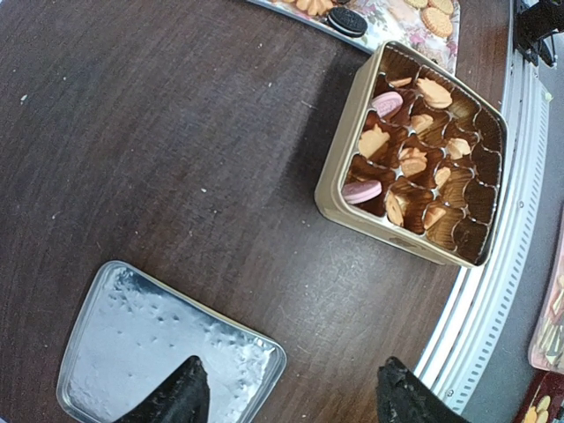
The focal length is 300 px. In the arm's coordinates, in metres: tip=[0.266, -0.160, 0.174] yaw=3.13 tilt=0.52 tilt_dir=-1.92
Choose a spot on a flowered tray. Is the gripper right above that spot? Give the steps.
Flowered tray: at (392, 19)
Spot straight below the gripper: (256, 292)
Offset right in the picture ~ 0.159 m
Offset up in the picture ~ 0.321 m
Picture right, in the arm's axes = (cos(yaw), sin(yaw)) = (cos(3.13), sin(3.13)) = (-1.000, 0.012)
Picture up, in the arm's axes = (-sin(yaw), cos(yaw)) = (-0.012, -1.000)
Move = offset right * picture right + offset up * picture up = 0.159 * (-1.000, 0.012) + 0.321 * (-0.012, -1.000) = (-0.163, -0.319) m
Goal = tip + move = (0.266, -0.160) + (-0.163, -0.319) = (0.103, -0.479) m
Length of the move = sqrt((-0.163)**2 + (-0.319)**2) = 0.358 m
Lined up (within 0.02 m)? 0.358 >= 0.02, so no
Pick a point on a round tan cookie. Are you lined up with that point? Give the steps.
Round tan cookie: at (439, 24)
Spot straight below the gripper: (256, 292)
Offset right in the picture ~ 0.230 m
Offset up in the picture ~ 0.334 m
Picture right, in the arm's axes = (cos(yaw), sin(yaw)) = (cos(3.13), sin(3.13)) = (-1.000, 0.012)
Picture up, in the arm's axes = (-sin(yaw), cos(yaw)) = (-0.012, -1.000)
Move = offset right * picture right + offset up * picture up = 0.230 * (-1.000, 0.012) + 0.334 * (-0.012, -1.000) = (-0.234, -0.331) m
Goal = tip + move = (0.266, -0.160) + (-0.234, -0.331) = (0.032, -0.491) m
Length of the move = sqrt((-0.234)**2 + (-0.331)**2) = 0.405 m
Lined up (within 0.02 m)? 0.405 >= 0.02, so no
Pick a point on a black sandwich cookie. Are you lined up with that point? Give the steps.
Black sandwich cookie: at (344, 19)
Spot straight below the gripper: (256, 292)
Offset right in the picture ~ 0.082 m
Offset up in the picture ~ 0.279 m
Picture right, in the arm's axes = (cos(yaw), sin(yaw)) = (cos(3.13), sin(3.13)) = (-1.000, 0.012)
Picture up, in the arm's axes = (-sin(yaw), cos(yaw)) = (-0.012, -1.000)
Move = offset right * picture right + offset up * picture up = 0.082 * (-1.000, 0.012) + 0.279 * (-0.012, -1.000) = (-0.085, -0.278) m
Goal = tip + move = (0.266, -0.160) + (-0.085, -0.278) = (0.181, -0.438) m
Length of the move = sqrt((-0.085)**2 + (-0.278)**2) = 0.291 m
Lined up (within 0.02 m)? 0.291 >= 0.02, so no
